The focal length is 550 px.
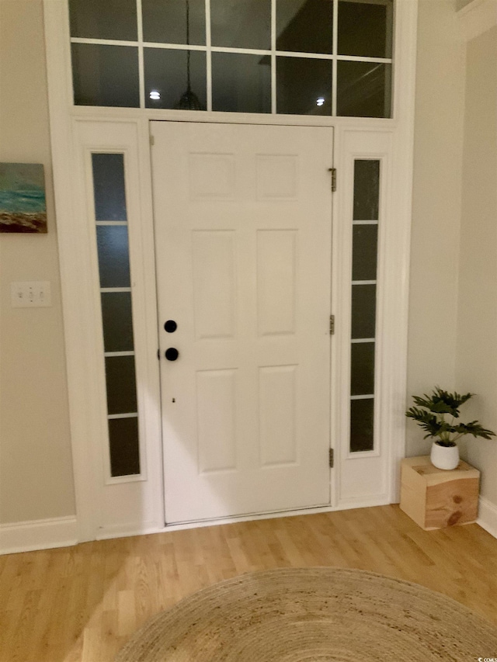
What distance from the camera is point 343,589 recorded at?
2.32 meters

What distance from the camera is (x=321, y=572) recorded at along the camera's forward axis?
2.44m

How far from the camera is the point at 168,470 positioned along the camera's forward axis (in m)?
2.79

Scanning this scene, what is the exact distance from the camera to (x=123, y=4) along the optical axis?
2.45 metres

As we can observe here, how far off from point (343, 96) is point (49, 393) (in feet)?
6.62

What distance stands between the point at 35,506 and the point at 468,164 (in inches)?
108

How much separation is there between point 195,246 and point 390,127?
3.76ft

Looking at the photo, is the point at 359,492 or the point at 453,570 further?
the point at 359,492

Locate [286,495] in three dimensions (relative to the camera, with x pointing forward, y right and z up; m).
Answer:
(2.96, 0.20, -0.88)

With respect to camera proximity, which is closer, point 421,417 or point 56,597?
point 56,597

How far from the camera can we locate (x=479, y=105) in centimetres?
273

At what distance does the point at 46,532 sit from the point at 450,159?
2.75 meters

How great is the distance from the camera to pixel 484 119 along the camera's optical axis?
2701 millimetres

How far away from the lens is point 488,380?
9.17 ft

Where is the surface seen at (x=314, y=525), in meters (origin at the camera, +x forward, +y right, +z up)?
(2.86, 0.34, -1.00)

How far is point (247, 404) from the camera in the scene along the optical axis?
2842 mm

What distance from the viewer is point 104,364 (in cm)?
265

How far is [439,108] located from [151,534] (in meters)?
2.61

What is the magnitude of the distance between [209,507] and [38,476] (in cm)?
86

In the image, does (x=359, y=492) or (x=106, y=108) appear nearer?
(x=106, y=108)

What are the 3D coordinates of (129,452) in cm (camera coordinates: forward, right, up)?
(275, -59, -60)
